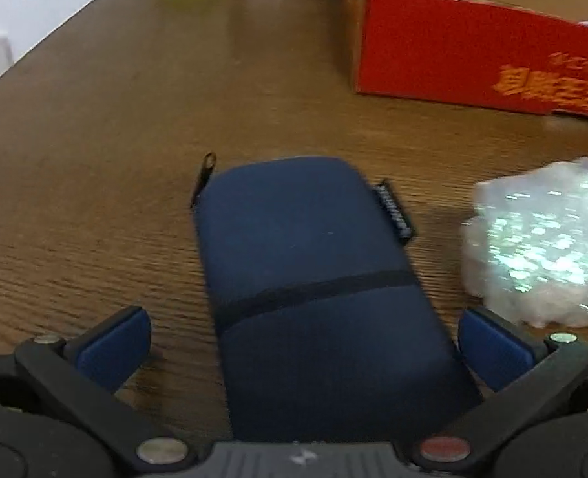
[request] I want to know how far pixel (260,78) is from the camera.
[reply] The depth is 29.4 centimeters.
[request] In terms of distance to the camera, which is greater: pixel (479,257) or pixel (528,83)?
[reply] Pixel (528,83) sits farther back.
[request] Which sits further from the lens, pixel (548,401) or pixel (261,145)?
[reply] The more distant is pixel (261,145).
